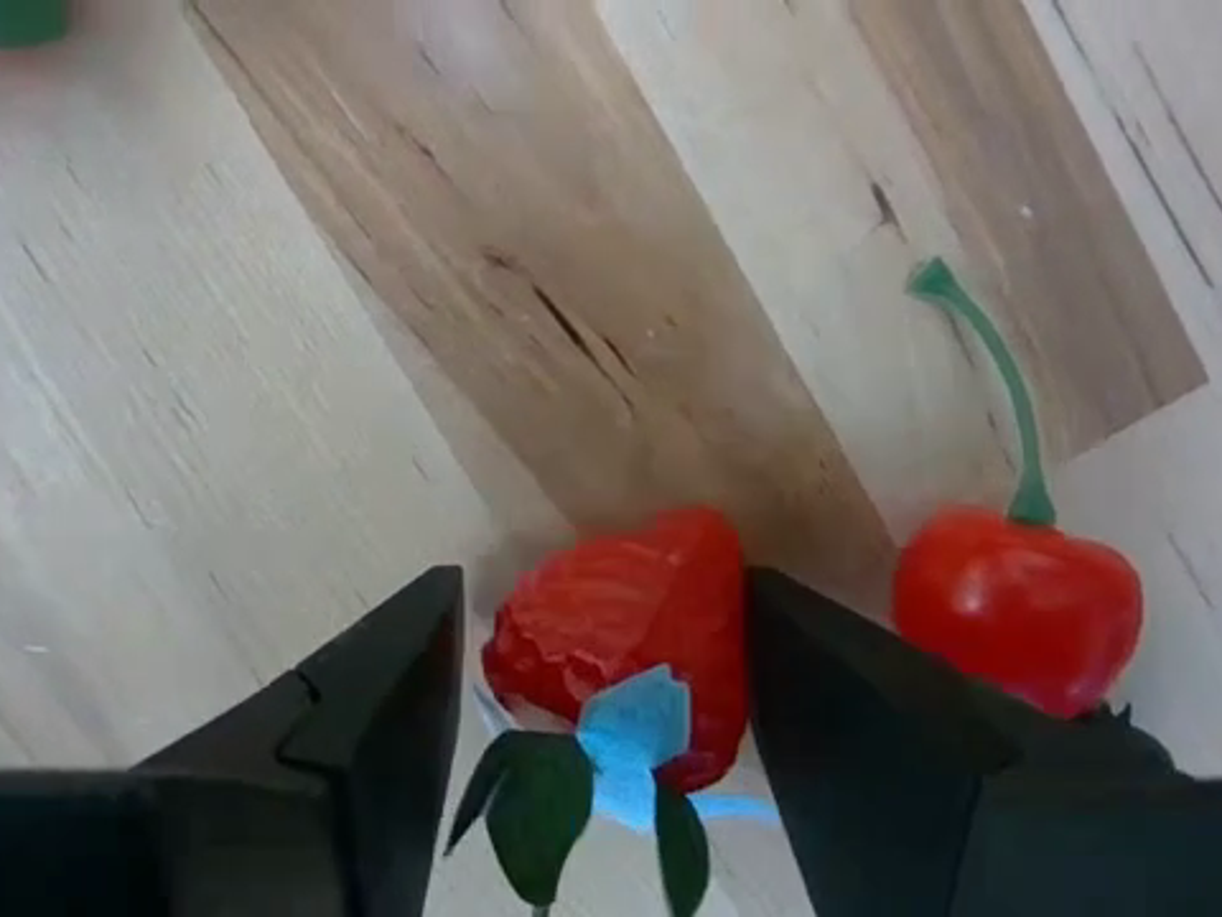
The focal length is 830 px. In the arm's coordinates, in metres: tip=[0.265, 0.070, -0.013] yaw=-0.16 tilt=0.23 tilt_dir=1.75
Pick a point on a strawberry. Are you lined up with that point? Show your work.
Strawberry: pixel (627, 648)
Spot straight below the gripper: (617, 610)
Error right in the image ≈ 0.001 m
Error up in the image ≈ 0.002 m
Image right, in the arm's axes = (cos(yaw), sin(yaw)) = (cos(-0.16), sin(-0.16)) = (0.987, -0.159)
Image up, in the arm's axes = (-sin(yaw), cos(yaw)) = (0.159, 0.987)
Move = error right * image right + error up * image up = 0.001 * (0.987, -0.159) + 0.002 * (0.159, 0.987) = (0.001, 0.002) m
New position = tip + move = (0.265, 0.070) + (0.001, 0.002) = (0.266, 0.072) m
Distance to move = sqrt(0.001^2 + 0.002^2) = 0.002 m
Lined up (within 0.02 m)? 0.002 < 0.02, so yes
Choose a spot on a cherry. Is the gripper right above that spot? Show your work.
Cherry: pixel (1014, 599)
Spot straight below the gripper: (617, 610)
Error right in the image ≈ 0.043 m
Error up in the image ≈ 0.007 m
Image right, in the arm's axes = (cos(yaw), sin(yaw)) = (cos(-0.16), sin(-0.16)) = (0.987, -0.159)
Image up, in the arm's axes = (-sin(yaw), cos(yaw)) = (0.159, 0.987)
Move = error right * image right + error up * image up = 0.043 * (0.987, -0.159) + 0.007 * (0.159, 0.987) = (0.044, 0.000) m
New position = tip + move = (0.265, 0.070) + (0.044, 0.000) = (0.309, 0.070) m
Distance to move = sqrt(0.044^2 + 0.000^2) = 0.044 m
Lined up (within 0.02 m)? 0.044 >= 0.02, so no
